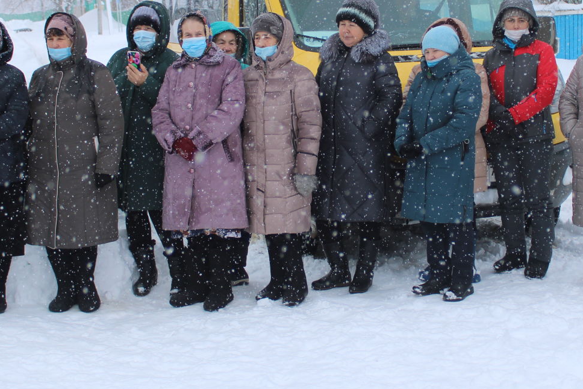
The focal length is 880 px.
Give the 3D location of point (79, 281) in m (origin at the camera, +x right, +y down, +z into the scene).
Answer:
(-1.24, 0.50, 5.27)

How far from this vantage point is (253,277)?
6037mm

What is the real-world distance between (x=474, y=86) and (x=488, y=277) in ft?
4.46

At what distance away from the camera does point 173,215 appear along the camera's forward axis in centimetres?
508

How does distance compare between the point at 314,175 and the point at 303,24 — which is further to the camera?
the point at 303,24

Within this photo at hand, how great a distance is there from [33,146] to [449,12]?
309cm

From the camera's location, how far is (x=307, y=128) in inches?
200

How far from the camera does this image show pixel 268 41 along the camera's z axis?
5.10m

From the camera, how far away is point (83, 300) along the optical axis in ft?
17.2

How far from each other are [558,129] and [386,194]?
1.38m

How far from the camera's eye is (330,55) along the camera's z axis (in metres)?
5.27

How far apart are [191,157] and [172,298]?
931 mm

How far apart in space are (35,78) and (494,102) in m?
2.79

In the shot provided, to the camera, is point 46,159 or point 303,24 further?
point 303,24

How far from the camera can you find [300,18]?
238 inches

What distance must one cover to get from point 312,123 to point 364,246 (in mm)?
879

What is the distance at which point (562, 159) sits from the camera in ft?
18.6

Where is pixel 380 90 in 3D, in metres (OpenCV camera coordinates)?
(0.53, -0.61, 5.11)

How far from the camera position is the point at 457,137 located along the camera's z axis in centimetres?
492

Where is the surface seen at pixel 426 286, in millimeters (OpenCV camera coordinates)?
(806, 546, 5257)

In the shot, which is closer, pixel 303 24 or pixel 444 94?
pixel 444 94
